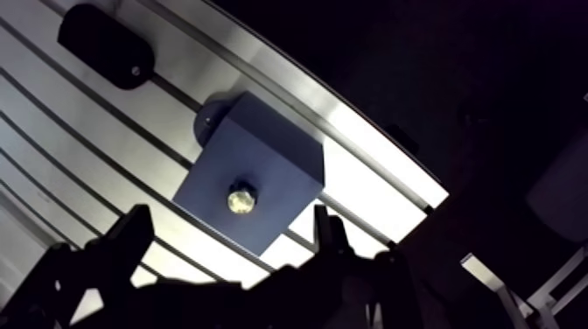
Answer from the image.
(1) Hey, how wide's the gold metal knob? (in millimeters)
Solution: approximately 17 millimeters
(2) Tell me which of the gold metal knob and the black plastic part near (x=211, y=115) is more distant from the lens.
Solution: the black plastic part
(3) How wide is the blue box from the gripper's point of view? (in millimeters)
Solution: approximately 73 millimeters
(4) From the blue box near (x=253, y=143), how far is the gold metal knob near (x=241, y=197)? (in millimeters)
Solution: approximately 33 millimeters
